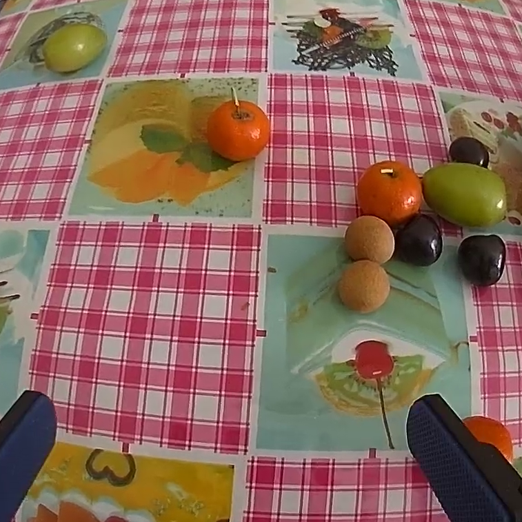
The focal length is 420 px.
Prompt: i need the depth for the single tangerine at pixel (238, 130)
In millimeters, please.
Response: 223 millimeters.

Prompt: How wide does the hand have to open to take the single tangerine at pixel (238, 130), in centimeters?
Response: 3.6 centimeters.

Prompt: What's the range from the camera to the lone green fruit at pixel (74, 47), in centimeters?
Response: 27.1 centimeters.

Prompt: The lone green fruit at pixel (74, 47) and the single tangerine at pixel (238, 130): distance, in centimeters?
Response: 15.8 centimeters.

